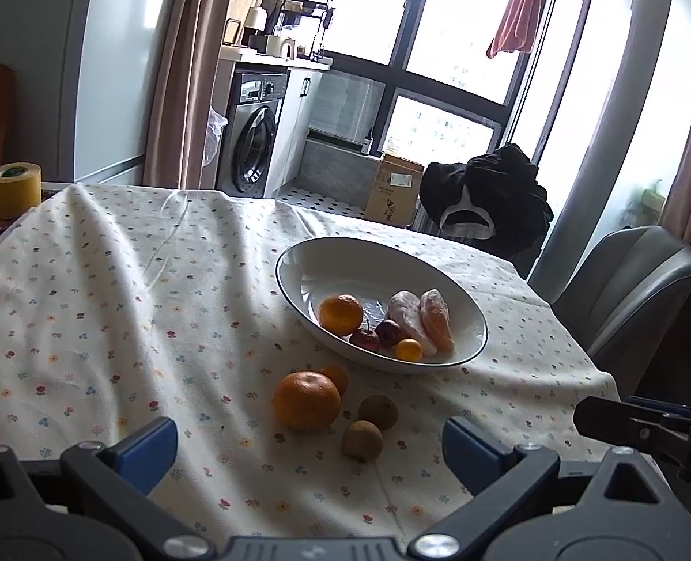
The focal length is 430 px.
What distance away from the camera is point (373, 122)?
9.394ft

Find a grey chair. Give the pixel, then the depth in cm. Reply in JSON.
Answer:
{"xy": [623, 287], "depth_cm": 109.4}

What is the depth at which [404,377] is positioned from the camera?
1.174 ft

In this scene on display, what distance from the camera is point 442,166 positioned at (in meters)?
1.383

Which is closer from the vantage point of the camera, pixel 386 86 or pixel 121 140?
pixel 121 140

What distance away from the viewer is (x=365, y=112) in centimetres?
284.7

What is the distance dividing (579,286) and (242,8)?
1673mm

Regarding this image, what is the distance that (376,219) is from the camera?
2.691m

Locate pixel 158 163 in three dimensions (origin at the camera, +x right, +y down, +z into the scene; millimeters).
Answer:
(-568, -374, 1206)

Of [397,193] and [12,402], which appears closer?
[12,402]

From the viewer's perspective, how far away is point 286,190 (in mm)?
2833

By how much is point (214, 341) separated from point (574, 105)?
1.915 metres

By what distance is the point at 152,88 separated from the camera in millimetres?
1068

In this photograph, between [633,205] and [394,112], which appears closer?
[633,205]

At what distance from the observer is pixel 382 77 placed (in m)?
2.684

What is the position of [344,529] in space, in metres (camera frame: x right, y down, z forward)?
(0.002, 0.142, 0.217)

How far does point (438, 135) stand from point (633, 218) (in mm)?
1815

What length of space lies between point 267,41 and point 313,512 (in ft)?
6.850
